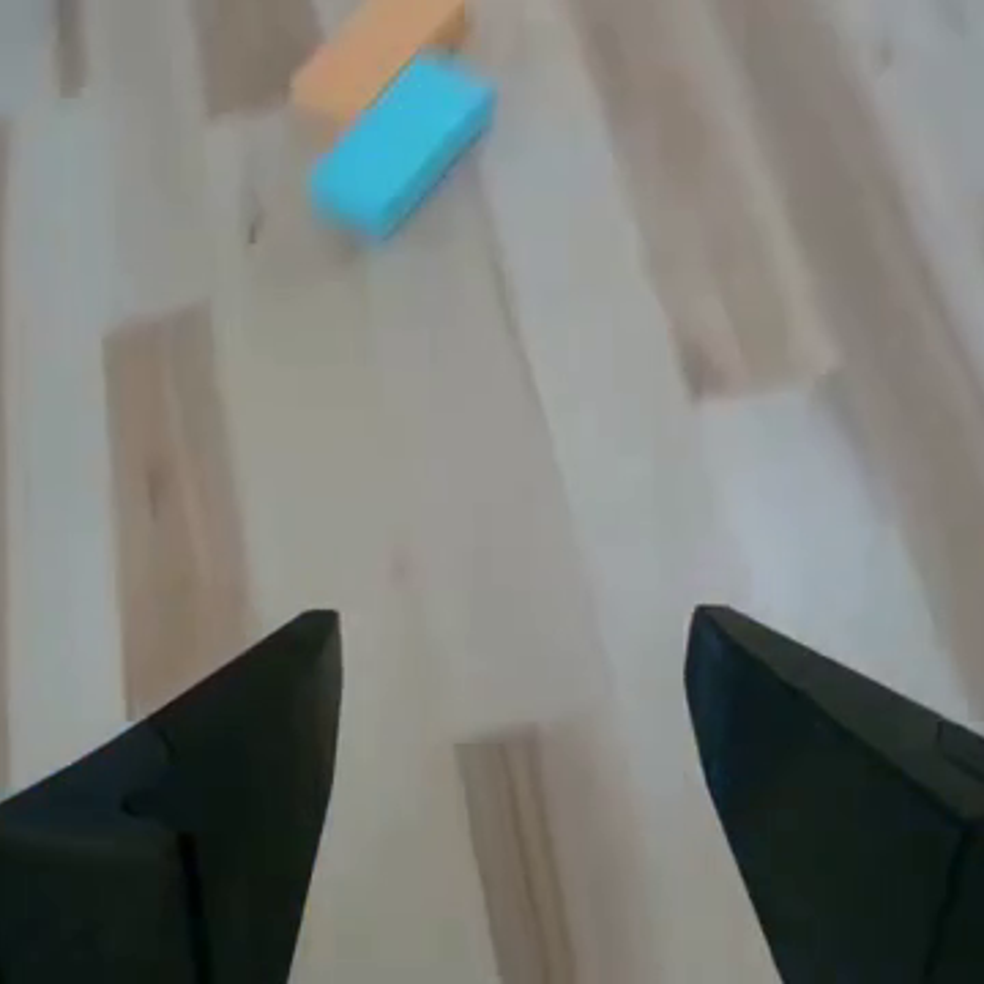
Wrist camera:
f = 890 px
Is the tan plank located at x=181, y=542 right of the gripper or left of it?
left

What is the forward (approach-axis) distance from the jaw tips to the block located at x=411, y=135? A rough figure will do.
about 21 centimetres

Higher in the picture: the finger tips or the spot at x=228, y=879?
the finger tips

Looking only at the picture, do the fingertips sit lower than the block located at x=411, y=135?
yes

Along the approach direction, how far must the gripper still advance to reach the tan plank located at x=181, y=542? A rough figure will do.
about 15 centimetres

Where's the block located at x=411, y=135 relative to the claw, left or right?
left

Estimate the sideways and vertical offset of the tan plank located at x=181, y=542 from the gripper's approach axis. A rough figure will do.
left 9 centimetres, then down 5 centimetres

